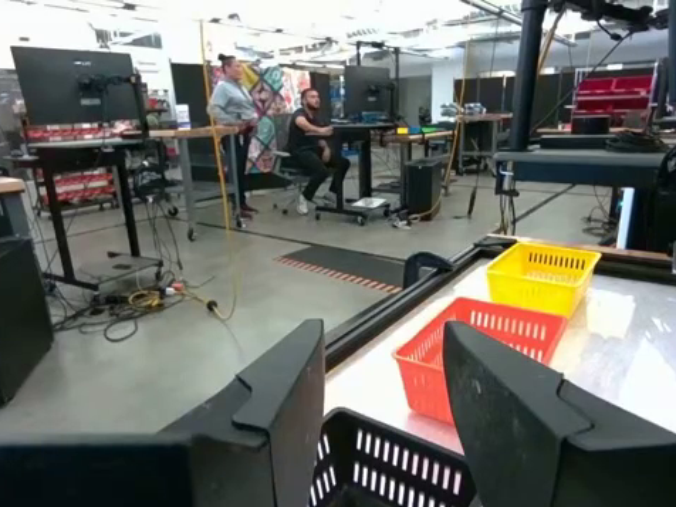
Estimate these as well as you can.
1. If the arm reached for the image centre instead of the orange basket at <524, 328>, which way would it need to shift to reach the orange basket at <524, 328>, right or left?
right
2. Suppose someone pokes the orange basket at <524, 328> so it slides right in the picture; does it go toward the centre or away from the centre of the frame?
away from the centre
